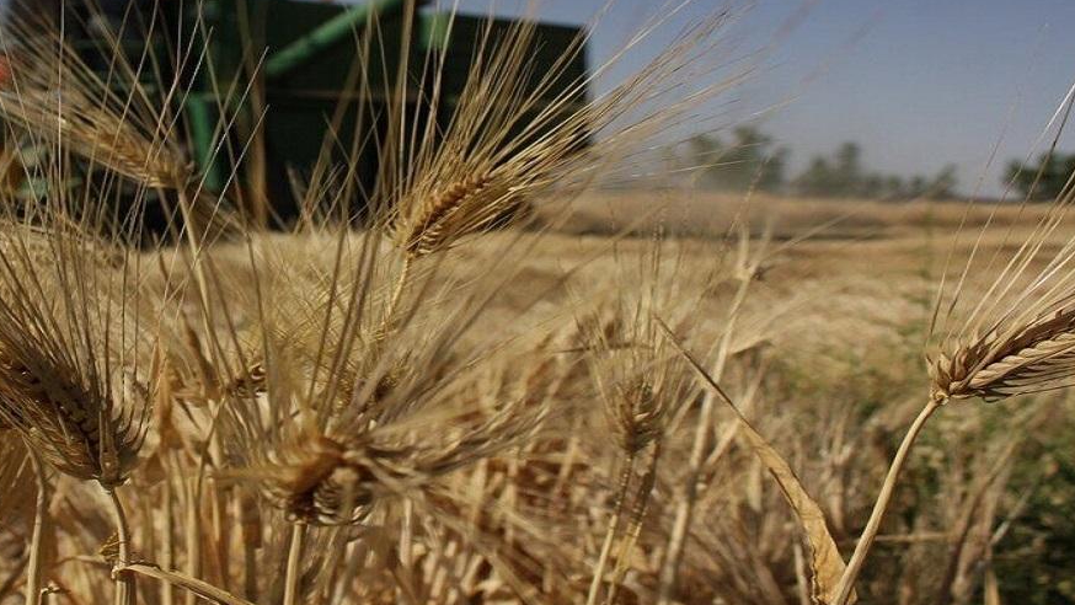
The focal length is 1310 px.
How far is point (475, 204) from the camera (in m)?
0.545
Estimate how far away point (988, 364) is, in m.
0.494
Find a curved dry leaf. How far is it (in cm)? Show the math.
Pixel: (791, 491)
Edge pixels: (659, 321), (849, 604)
Size in the image = √((849 - 659)² + (604 - 321)²) = 341 px
True size ≈ 13.2 cm
Depth = focal length × true size / size in the image = 1310 × 13.2 / 341 = 50.7 cm
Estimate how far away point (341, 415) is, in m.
0.419
